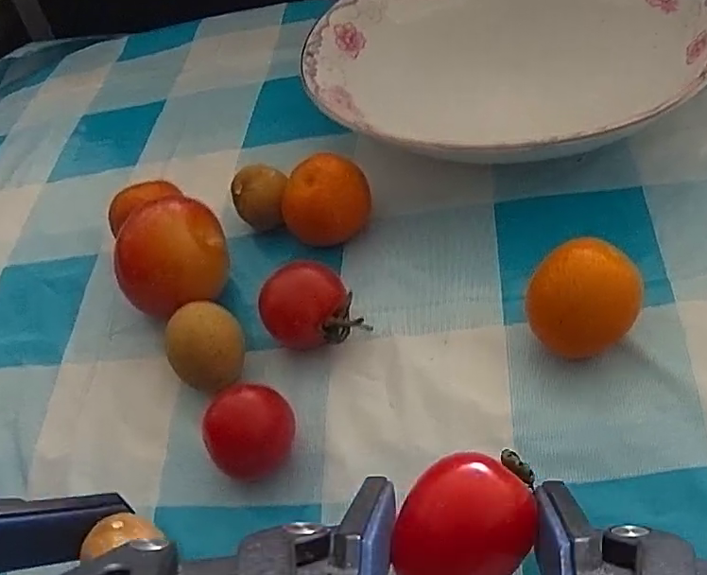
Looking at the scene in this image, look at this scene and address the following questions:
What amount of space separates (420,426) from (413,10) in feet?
0.734

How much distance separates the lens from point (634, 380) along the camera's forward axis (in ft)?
0.636

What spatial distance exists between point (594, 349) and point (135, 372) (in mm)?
158

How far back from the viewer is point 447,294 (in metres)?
0.234

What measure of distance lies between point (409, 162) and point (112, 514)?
0.177 meters

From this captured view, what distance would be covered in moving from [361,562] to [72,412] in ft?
0.571

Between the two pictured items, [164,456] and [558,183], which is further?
[558,183]

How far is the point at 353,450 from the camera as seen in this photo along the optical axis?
20.5 centimetres

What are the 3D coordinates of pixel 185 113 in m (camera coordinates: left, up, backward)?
(0.088, 0.090, -0.351)

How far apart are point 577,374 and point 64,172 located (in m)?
0.273

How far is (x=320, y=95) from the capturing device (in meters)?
0.270

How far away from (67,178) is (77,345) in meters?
0.116

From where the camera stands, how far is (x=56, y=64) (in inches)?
17.37

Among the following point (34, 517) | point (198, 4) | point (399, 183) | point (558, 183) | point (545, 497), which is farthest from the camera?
point (198, 4)

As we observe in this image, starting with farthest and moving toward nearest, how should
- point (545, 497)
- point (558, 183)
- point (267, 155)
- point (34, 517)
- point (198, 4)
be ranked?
point (198, 4), point (267, 155), point (558, 183), point (34, 517), point (545, 497)

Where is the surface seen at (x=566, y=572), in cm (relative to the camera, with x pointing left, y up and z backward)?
(-3.1, -4.2, -9.5)

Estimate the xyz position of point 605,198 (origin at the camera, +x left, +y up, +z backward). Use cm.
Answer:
(-9.0, 3.3, -24.3)

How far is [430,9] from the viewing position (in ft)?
1.107

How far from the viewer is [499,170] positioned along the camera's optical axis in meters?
0.266

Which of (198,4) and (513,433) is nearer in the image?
(513,433)

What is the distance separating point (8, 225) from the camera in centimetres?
32.5

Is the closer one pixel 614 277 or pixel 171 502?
pixel 614 277

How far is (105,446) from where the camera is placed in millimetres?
228
